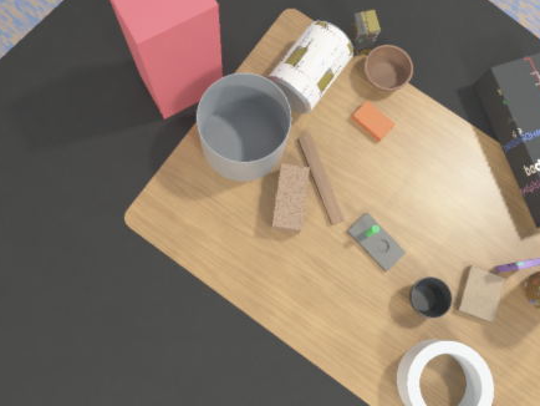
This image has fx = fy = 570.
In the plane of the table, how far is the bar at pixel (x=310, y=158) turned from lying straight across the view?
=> 70°
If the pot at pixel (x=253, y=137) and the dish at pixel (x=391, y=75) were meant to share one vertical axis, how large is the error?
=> 22.6 cm
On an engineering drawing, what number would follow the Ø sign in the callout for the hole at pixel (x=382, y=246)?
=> 1.9 cm
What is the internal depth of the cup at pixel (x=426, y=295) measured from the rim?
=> 3.6 cm
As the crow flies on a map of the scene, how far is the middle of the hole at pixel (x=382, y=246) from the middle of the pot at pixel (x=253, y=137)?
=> 23.7 cm
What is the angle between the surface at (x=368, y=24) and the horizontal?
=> 0°
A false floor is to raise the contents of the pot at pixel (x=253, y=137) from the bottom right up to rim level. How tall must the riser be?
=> 9.1 cm
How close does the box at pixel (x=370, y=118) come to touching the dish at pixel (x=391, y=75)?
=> 2.1 cm
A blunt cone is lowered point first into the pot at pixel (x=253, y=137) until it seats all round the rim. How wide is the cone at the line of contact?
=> 11.4 cm
